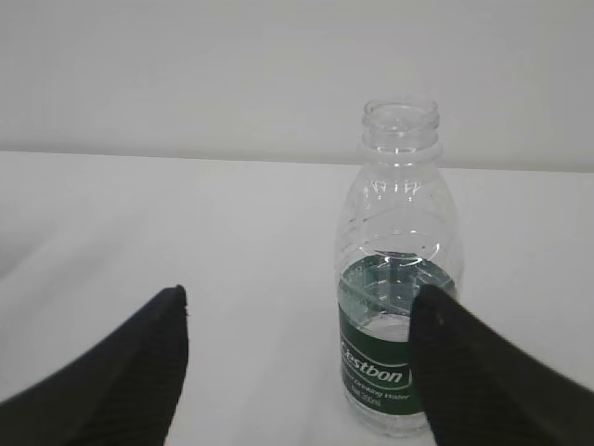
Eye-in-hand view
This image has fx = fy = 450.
Q: between the point at [254, 333] and the point at [490, 124] which is further from camera
A: the point at [490, 124]
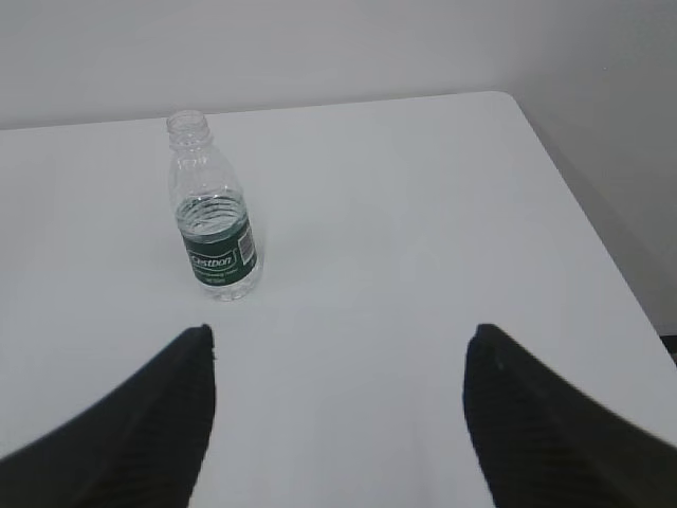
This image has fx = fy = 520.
Q: between the point at [498, 305] and the point at [84, 64] which is further from camera
A: the point at [84, 64]
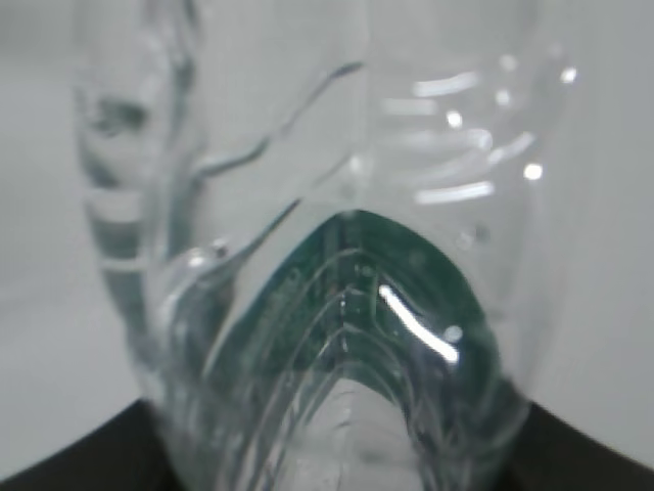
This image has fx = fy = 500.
Q: between the point at [569, 433] and the point at [8, 154] which is further from camera
A: the point at [8, 154]
